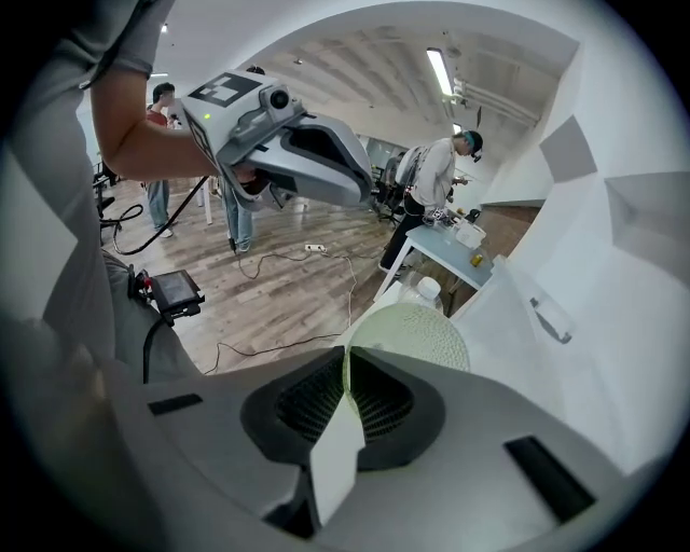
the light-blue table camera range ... 3.7 feet
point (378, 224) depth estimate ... 10.1 feet
